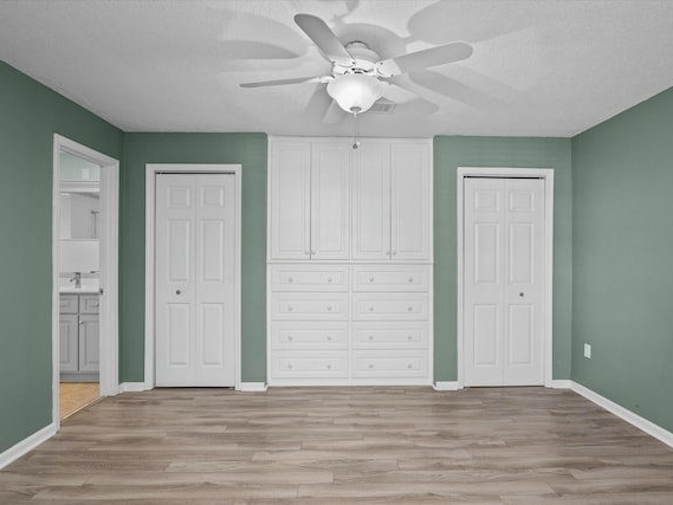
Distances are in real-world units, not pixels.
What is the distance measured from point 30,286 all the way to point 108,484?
139cm

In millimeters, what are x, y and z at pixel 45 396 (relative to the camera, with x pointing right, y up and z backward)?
(-2047, -1016, -3086)

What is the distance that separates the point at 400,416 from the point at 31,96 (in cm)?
353

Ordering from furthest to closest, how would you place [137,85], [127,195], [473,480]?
[127,195] > [137,85] > [473,480]

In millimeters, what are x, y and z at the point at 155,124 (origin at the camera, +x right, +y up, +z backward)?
(-1646, 1163, -3965)

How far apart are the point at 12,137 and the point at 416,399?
3.62 m

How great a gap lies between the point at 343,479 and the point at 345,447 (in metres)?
0.42

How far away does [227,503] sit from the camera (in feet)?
7.51

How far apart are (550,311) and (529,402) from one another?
0.96 metres

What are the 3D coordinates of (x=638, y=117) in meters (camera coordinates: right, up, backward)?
(2.36, 1.06, -3.31)

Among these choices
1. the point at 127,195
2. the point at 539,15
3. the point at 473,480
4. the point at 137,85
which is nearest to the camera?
the point at 539,15

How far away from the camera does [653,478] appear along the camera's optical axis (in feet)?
8.18

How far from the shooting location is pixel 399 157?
13.9 ft

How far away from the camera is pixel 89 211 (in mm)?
4998

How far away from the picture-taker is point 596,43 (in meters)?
2.35

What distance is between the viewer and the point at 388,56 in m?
2.52

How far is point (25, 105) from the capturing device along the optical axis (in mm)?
2891

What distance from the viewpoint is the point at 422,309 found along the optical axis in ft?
13.9

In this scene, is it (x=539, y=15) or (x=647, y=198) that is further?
(x=647, y=198)

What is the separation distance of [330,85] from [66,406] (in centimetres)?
356

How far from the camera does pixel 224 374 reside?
422 cm

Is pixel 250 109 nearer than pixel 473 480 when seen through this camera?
No
